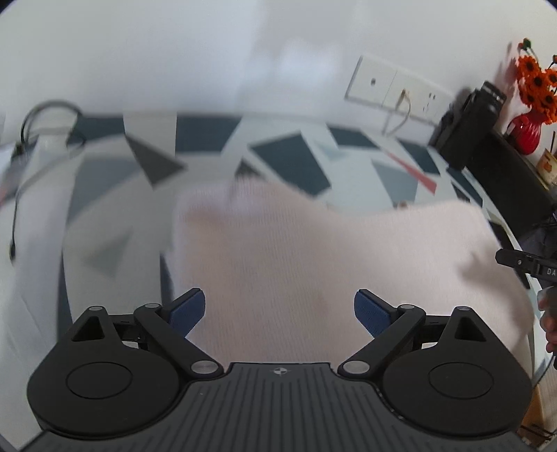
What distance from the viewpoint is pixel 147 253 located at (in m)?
0.221

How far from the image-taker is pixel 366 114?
47.1 centimetres

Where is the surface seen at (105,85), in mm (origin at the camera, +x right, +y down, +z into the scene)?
(-277, -232, 297)

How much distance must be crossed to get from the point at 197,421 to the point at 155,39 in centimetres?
42.8

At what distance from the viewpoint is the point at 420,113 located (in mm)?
488

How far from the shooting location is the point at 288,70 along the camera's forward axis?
0.371 meters

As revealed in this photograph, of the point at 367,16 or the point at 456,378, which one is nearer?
the point at 456,378

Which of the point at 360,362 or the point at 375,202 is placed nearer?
the point at 360,362

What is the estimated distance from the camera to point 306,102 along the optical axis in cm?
42.6

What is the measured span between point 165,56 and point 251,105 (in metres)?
0.172

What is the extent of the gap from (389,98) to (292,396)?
0.546 m

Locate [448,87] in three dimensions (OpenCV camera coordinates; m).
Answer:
(0.394, -0.333, 0.440)

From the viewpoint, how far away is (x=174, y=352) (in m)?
0.066

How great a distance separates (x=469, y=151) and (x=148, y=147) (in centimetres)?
67.9

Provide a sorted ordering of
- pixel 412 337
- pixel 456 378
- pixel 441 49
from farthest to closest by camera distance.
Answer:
pixel 441 49
pixel 412 337
pixel 456 378

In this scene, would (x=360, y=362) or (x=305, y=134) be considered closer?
(x=360, y=362)

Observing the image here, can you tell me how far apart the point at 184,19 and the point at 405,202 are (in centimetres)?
43.3

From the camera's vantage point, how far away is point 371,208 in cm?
33.7

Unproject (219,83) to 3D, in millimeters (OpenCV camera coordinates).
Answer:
(-95, -236, 364)

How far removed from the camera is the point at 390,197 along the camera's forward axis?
366 millimetres

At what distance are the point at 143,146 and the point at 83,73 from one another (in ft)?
0.610

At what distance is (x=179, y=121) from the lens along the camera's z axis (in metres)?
0.363

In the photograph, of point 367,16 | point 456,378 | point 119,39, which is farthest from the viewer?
point 367,16
